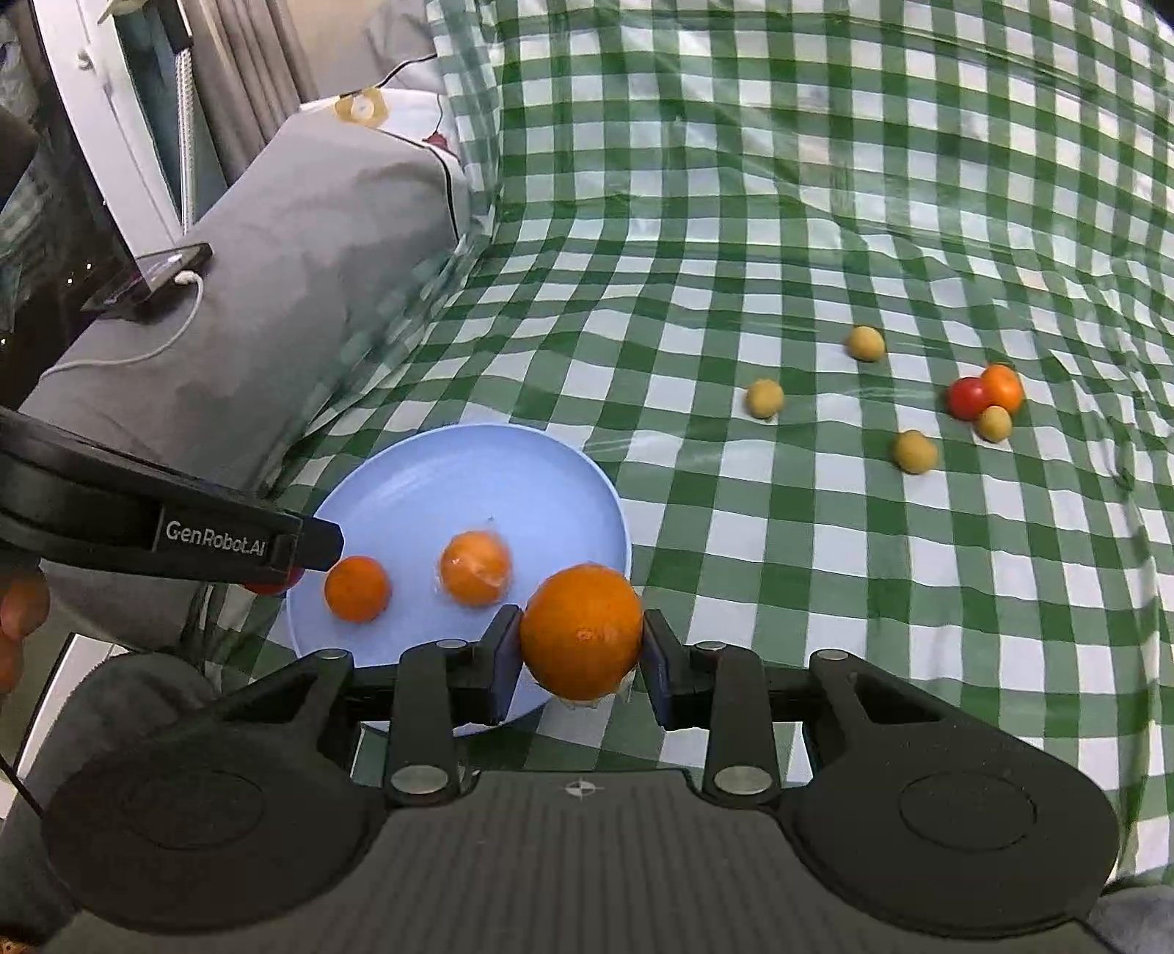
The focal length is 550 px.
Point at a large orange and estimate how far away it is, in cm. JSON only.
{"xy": [582, 632], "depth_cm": 12.4}
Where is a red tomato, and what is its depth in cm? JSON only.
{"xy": [967, 398], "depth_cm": 31.6}
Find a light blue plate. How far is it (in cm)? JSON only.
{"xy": [470, 470], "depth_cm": 34.3}
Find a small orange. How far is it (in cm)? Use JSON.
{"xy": [1002, 387], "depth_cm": 30.8}
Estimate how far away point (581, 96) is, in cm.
48.1
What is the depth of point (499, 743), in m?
0.25
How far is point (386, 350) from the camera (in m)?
0.43
